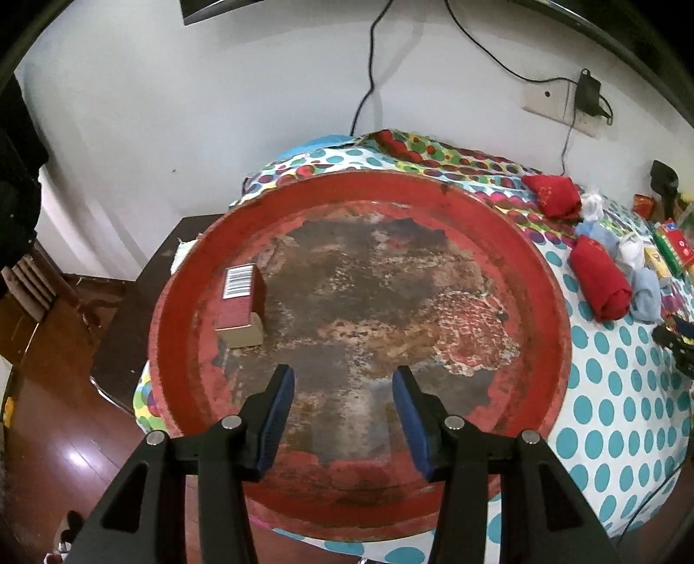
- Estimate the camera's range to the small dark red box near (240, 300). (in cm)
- 18.8 centimetres
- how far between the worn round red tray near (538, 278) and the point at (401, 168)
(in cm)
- 25.1 centimetres
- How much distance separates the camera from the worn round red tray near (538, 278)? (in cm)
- 17.7 centimetres
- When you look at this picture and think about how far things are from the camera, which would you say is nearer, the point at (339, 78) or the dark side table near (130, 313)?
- The point at (339, 78)
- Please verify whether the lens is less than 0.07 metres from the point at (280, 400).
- No
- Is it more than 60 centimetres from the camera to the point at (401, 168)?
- No
